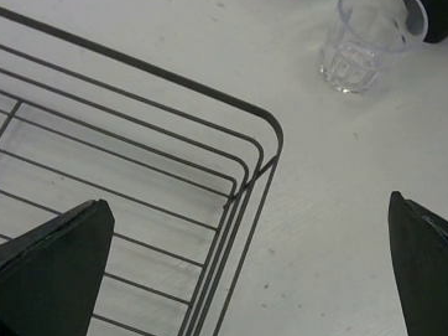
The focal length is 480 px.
- From the wrist camera view, how far is the rack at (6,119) from the fingertips? Answer in a sentence.
- The distance from the fingertips to the rack is 13.5 inches.
